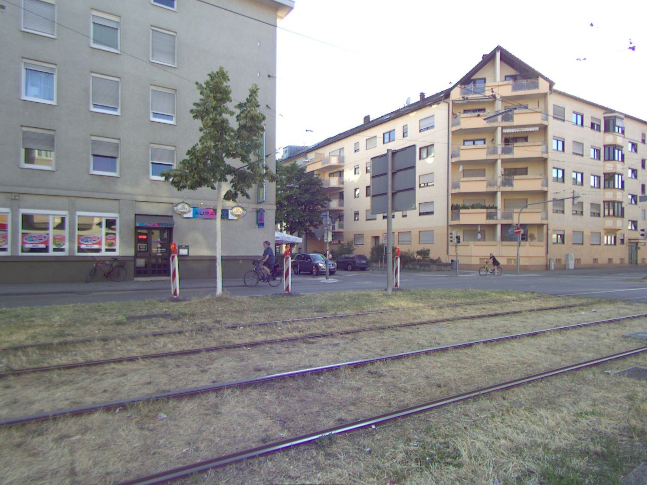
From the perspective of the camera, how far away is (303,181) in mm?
49091

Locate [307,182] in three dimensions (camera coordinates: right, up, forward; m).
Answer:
(-1.92, 6.97, 48.50)

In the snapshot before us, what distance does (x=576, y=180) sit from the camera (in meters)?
40.0

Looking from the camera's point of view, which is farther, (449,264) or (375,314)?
(449,264)

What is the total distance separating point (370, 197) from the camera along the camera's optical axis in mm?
13150

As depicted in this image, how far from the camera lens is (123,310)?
8051 mm

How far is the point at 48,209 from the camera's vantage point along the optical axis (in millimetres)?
16495

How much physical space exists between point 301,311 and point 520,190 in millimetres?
34718

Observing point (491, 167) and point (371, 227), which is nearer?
point (491, 167)

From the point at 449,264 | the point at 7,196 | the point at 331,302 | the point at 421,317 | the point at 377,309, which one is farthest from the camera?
the point at 449,264

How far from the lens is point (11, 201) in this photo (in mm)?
15765

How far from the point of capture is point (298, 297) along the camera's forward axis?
10.8 meters

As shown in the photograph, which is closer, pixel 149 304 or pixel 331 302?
pixel 149 304

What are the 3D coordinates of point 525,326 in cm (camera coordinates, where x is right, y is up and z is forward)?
(376, -150, 754)

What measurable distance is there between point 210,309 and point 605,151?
47205 mm

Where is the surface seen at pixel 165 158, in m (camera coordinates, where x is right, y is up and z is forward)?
(-7.72, 3.93, 19.14)

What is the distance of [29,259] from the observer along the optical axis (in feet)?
52.8

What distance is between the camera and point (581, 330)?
722 cm

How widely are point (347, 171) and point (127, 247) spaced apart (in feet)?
120

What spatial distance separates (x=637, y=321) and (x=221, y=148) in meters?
9.54

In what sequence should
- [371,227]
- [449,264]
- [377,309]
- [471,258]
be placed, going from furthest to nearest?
[371,227]
[471,258]
[449,264]
[377,309]

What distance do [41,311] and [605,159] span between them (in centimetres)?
4956

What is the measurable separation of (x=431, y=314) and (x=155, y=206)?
49.2 feet
